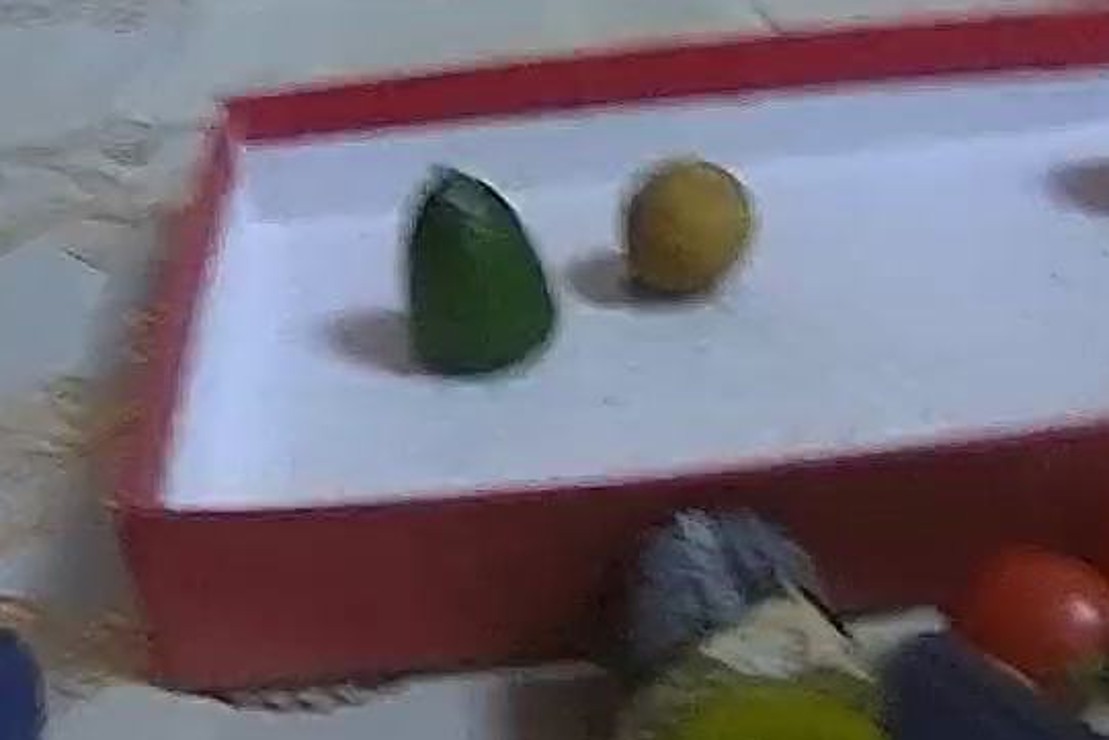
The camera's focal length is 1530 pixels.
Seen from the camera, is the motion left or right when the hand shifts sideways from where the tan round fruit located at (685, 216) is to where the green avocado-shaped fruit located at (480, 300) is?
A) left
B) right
A
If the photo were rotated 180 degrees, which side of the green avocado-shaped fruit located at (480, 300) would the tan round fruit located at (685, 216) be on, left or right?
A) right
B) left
B
